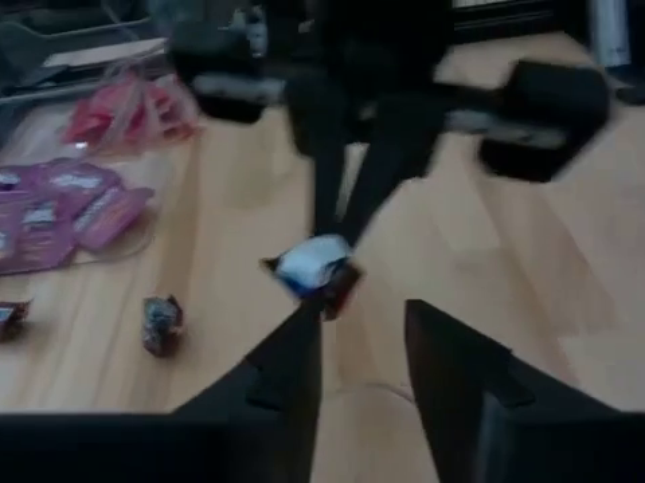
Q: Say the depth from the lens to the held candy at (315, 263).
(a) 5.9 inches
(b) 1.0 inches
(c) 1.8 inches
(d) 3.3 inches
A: a
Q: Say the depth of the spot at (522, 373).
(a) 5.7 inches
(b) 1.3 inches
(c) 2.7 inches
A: c
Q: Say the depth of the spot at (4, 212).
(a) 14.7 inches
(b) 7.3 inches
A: a
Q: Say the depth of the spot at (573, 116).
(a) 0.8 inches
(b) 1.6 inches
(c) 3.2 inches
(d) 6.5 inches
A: d
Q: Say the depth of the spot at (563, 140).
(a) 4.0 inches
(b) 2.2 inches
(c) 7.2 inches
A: c
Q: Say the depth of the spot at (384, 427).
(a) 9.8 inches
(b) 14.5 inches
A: a
